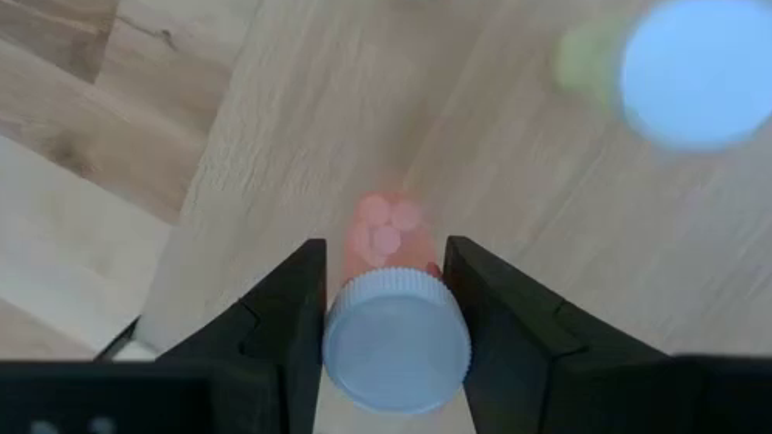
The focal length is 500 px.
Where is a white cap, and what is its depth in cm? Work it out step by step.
Position in the image: (396, 344)
Edge pixels: (324, 341), (468, 341)
Apparent size = 468 - 324 = 144 px
Physical size: about 2.5 cm
Depth = focal length * physical size / apparent size = 500 * 2.5 / 144 = 8.7 cm
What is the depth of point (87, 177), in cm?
23.2
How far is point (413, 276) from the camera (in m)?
0.088
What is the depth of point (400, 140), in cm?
15.4
